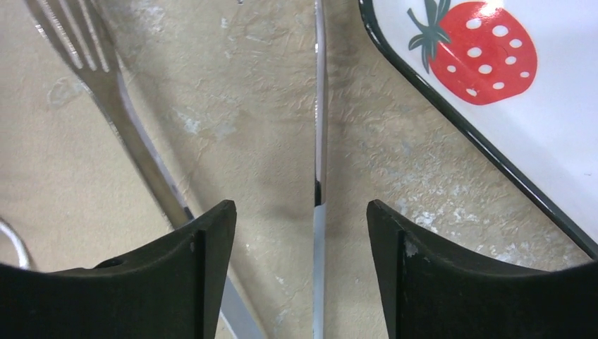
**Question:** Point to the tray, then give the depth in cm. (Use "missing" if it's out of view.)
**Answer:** (451, 120), 13.5 cm

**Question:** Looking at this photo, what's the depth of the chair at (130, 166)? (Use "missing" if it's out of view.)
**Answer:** missing

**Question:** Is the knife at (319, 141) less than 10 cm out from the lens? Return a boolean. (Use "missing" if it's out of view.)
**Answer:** False

